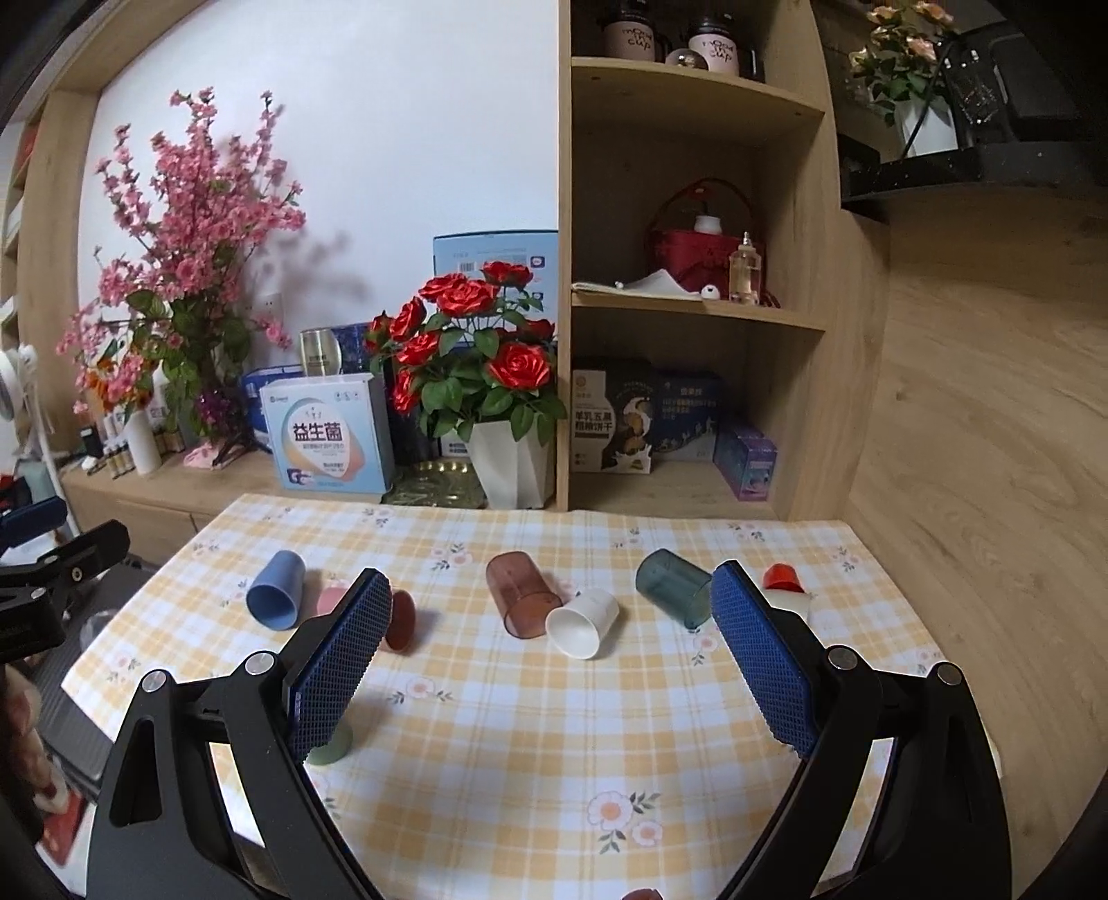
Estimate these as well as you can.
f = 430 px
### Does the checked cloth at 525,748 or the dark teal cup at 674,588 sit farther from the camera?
The dark teal cup

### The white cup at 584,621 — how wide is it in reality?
About 0.063 m

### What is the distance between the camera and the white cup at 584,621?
About 0.435 m

